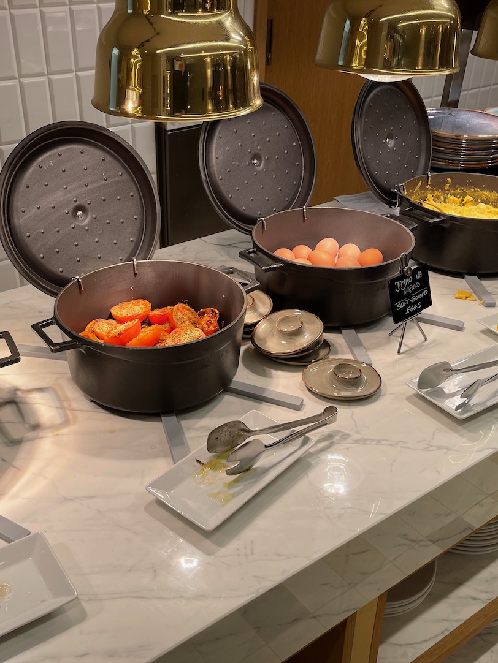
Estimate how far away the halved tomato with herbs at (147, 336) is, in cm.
125.8
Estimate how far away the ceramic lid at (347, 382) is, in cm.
131.2
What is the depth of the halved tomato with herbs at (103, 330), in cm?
130.0
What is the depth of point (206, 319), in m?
1.32
